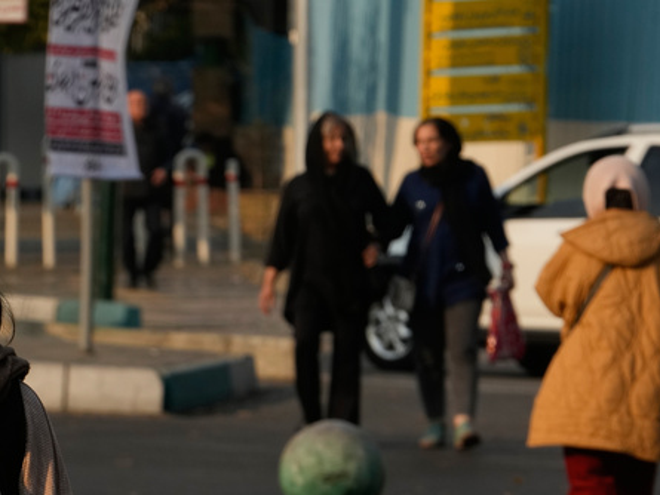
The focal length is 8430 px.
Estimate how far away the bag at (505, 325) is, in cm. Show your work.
Opposite edges: (502, 287), (502, 360)
Actual span ≈ 36.0 cm
Span in pixels = 360 - 287 = 73 px
Depth = focal length × actual span / span in pixels = 8430 × 36.0 / 73 = 4157.3 cm
